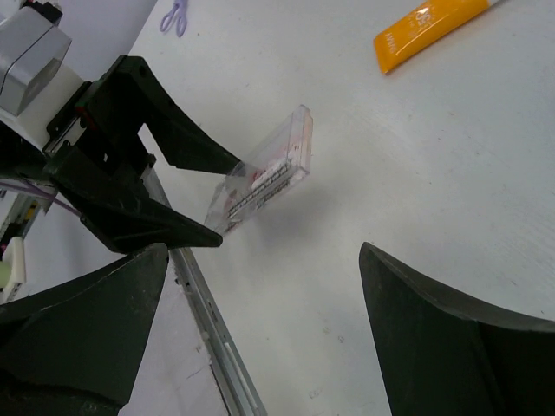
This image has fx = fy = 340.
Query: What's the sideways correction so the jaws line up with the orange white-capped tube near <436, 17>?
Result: 13.4 centimetres right.
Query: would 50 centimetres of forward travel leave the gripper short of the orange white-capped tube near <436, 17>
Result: No.
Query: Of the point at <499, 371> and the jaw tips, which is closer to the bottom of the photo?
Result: The point at <499, 371>.
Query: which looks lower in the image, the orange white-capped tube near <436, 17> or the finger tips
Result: The finger tips.
